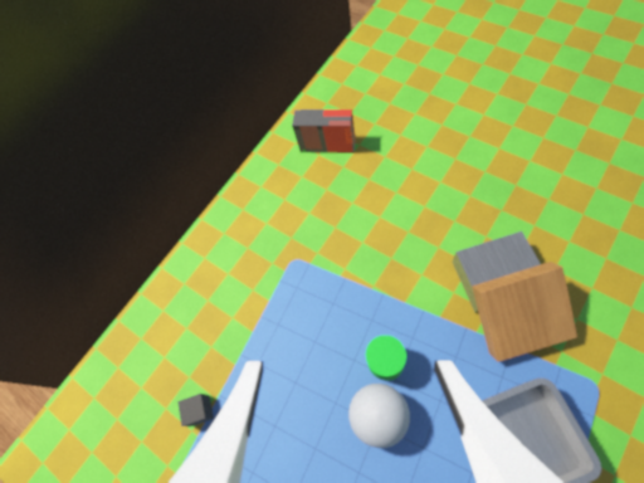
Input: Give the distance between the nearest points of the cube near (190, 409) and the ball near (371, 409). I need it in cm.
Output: 14.5 centimeters
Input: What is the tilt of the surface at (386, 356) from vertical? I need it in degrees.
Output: 90 deg
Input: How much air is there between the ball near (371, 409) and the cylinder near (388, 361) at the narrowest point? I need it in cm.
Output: 0.6 centimeters
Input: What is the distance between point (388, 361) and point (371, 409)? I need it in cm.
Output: 4.8 centimeters
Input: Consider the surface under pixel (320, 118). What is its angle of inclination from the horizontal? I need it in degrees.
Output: 3 deg
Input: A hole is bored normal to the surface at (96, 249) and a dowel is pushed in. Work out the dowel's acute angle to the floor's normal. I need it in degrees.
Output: 90 deg
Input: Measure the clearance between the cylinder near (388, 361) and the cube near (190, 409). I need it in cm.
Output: 17.2 centimeters
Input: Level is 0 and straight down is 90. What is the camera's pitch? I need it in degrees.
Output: 65 deg
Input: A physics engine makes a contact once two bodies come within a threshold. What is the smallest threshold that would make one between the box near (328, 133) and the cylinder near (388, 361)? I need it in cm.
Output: 25.1 centimeters
